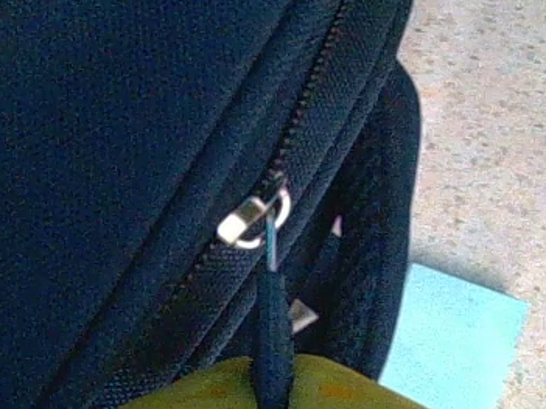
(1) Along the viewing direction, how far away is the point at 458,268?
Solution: About 9.7 in
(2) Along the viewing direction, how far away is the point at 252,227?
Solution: About 4.3 in
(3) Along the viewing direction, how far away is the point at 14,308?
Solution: About 3.7 in
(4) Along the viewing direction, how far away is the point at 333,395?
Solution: About 3.1 in
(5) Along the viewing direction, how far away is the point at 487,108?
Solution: About 9.3 in
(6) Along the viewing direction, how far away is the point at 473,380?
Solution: About 9.8 in
